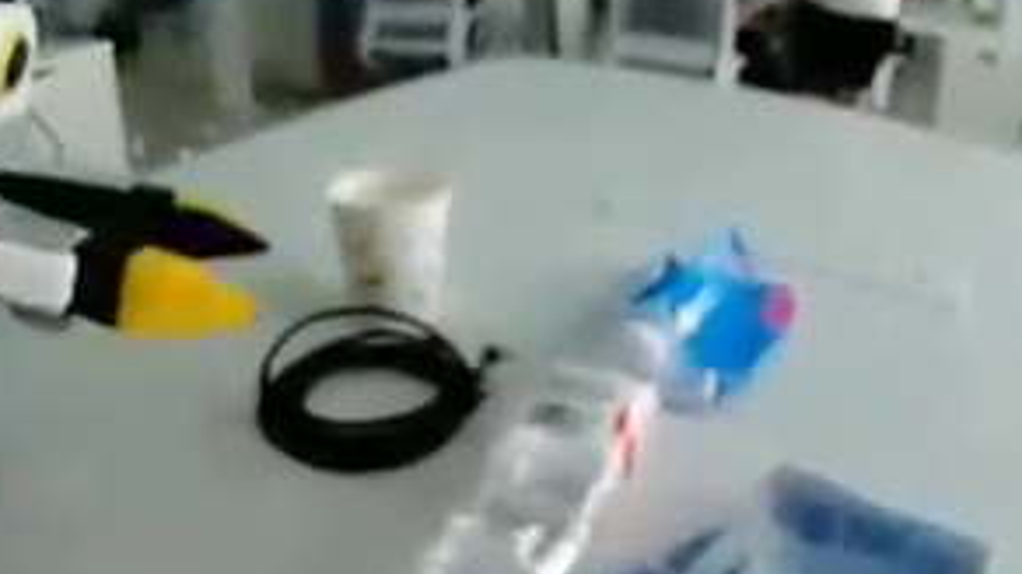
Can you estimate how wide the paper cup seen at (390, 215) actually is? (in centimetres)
5.9 cm.
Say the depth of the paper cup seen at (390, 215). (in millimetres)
395 mm.
